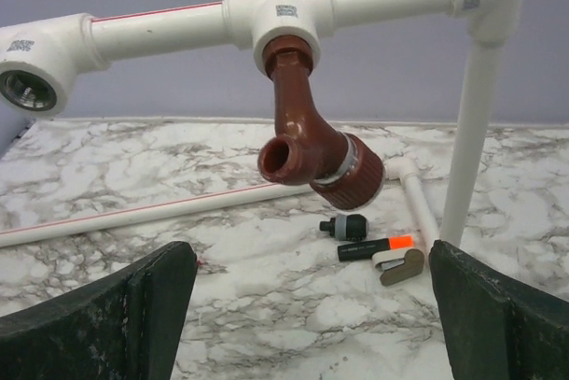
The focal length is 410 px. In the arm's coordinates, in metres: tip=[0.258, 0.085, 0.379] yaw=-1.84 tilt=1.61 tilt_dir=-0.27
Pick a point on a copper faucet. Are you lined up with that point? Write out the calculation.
Copper faucet: pixel (305, 149)
Going straight down, the gripper lands: below the image
Gap right in the image: about -0.002 m
Gap up in the image: about 0.042 m
Image right, in the arm's axes = (cos(yaw), sin(yaw)) = (cos(-1.84), sin(-1.84)) = (-0.266, -0.964)
Image up, in the arm's axes = (-sin(yaw), cos(yaw)) = (0.964, -0.266)
Move = gap right * image right + gap up * image up = -0.002 * (-0.266, -0.964) + 0.042 * (0.964, -0.266) = (0.041, -0.009) m
Target = tip + move = (0.258, 0.085) + (0.041, -0.009) = (0.299, 0.076) m
Length of the move = sqrt(0.041^2 + (-0.009)^2) = 0.042 m
Lined up (within 0.02 m)? 0.042 >= 0.02, so no
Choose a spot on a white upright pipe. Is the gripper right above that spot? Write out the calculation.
White upright pipe: pixel (468, 141)
Going straight down, the gripper lands: below the image
Gap right in the image: about 0.109 m
Gap up in the image: about 0.159 m
Image right, in the arm's axes = (cos(yaw), sin(yaw)) = (cos(-1.84), sin(-1.84)) = (-0.266, -0.964)
Image up, in the arm's axes = (-sin(yaw), cos(yaw)) = (0.964, -0.266)
Move = gap right * image right + gap up * image up = 0.109 * (-0.266, -0.964) + 0.159 * (0.964, -0.266) = (0.124, -0.147) m
Target = tip + move = (0.258, 0.085) + (0.124, -0.147) = (0.382, -0.062) m
Length of the move = sqrt(0.124^2 + (-0.147)^2) = 0.192 m
Lined up (within 0.02 m)? 0.192 >= 0.02, so no
